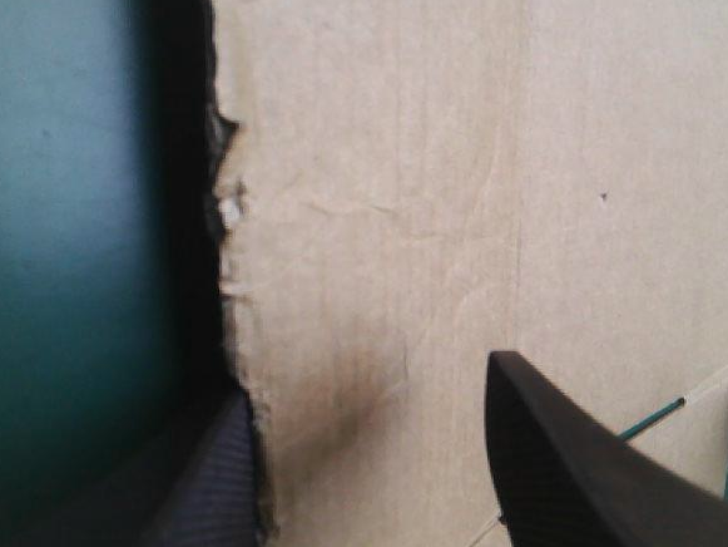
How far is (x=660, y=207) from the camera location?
217 millimetres

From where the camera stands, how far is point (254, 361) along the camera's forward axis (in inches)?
4.35

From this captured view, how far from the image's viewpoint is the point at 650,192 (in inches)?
8.24

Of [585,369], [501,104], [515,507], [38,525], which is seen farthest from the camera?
[585,369]

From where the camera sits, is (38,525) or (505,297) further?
(505,297)

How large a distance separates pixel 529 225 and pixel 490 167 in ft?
0.085

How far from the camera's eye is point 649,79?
193 mm

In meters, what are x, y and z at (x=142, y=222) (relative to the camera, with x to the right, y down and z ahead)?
(-0.036, -0.008, 0.102)

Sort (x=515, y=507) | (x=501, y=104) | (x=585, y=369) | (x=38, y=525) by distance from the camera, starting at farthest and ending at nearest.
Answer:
1. (x=585, y=369)
2. (x=501, y=104)
3. (x=515, y=507)
4. (x=38, y=525)

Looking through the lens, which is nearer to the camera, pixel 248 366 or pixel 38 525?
pixel 38 525

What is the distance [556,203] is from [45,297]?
132 mm

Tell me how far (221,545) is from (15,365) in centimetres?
4.0

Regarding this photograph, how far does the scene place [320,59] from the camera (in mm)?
109

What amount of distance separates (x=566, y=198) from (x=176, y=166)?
0.117 metres

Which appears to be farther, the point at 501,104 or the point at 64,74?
the point at 501,104

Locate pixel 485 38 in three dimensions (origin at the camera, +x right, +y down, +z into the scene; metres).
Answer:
(0.028, -0.054, 0.140)

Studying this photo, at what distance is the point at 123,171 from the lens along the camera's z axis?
9.8 cm

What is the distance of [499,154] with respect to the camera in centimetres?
15.2

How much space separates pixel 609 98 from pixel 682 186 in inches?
2.52

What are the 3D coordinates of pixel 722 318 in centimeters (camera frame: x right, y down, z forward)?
(15.7, 1.9, 27.5)

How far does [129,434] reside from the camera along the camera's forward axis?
0.107 m

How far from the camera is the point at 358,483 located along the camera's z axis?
0.456 ft

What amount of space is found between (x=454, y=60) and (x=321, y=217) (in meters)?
0.049
